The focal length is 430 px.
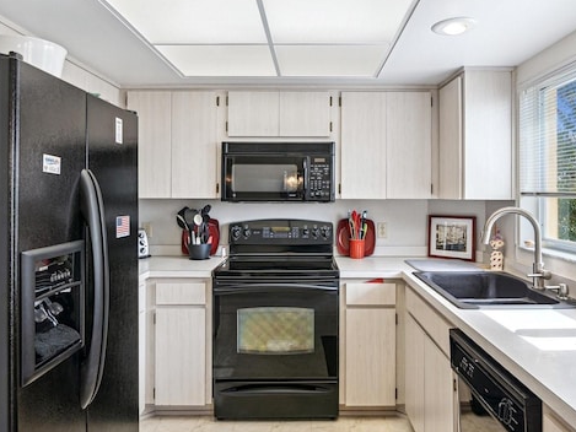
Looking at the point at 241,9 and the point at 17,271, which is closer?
the point at 17,271

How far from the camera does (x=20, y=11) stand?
5.93ft

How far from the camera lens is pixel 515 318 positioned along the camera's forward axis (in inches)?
60.3

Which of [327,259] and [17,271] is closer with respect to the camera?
[17,271]

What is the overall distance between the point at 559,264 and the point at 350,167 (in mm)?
1375

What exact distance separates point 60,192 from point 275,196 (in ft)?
5.52

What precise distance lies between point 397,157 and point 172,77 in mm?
1575

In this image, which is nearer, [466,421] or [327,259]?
[466,421]

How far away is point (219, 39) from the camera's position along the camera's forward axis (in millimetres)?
2133

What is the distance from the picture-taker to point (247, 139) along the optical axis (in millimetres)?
2937

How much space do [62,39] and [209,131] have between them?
1.02m

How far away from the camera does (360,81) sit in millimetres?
2807

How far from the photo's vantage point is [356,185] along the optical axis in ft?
9.57

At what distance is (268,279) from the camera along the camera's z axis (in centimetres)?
254

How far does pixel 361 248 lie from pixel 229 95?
1408 millimetres

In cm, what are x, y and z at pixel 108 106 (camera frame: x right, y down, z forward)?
(-68, -42, 164)

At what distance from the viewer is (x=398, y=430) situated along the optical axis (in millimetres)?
2456

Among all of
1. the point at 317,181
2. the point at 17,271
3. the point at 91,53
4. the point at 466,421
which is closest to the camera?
the point at 17,271

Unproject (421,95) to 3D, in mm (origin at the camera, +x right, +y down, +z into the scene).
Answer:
(921, -830, 2882)

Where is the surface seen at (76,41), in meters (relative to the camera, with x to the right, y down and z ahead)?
(-1.04, -0.87, 2.15)

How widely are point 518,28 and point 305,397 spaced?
224 centimetres

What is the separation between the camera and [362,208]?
10.4 feet

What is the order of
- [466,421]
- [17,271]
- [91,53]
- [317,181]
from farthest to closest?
[317,181]
[91,53]
[466,421]
[17,271]
